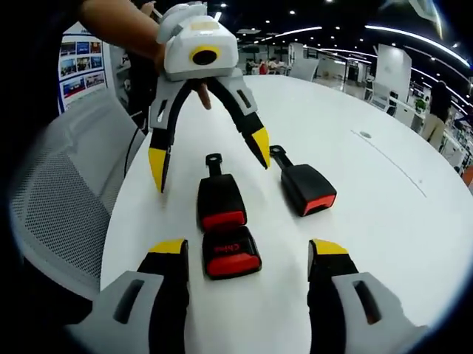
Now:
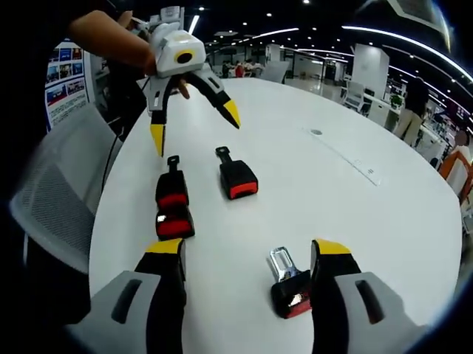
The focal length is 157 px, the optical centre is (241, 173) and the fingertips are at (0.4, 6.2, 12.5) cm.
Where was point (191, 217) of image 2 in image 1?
[254, 245]
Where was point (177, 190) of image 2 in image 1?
[229, 204]
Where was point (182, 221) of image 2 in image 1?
[246, 254]
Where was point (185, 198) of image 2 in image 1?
[243, 216]
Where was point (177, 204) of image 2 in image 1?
[234, 226]
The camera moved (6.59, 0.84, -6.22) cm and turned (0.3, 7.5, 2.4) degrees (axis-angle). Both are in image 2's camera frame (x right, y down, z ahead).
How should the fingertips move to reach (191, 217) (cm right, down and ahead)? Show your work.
Same point in image 1: (254, 245)
Lens distortion: too large to triangulate
Estimated depth: about 19.8 cm
Right of the camera: about -6.8 cm
Down from the camera: about 6.0 cm
From the fingertips = (right, down, depth) - fingertips = (-6.8, 6.0, 19.8) - (0.4, 6.2, 12.5) = (-7.2, -0.2, 7.3) cm
Between the fingers? no
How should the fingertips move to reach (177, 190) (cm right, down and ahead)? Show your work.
Same point in image 1: (229, 204)
Lens distortion: too large to triangulate
Estimated depth: about 21.5 cm
Right of the camera: about -9.5 cm
Down from the camera: about 2.5 cm
From the fingertips = (right, down, depth) - fingertips = (-9.5, 2.5, 21.5) - (0.4, 6.2, 12.5) = (-9.9, -3.7, 9.0) cm
Between the fingers? no
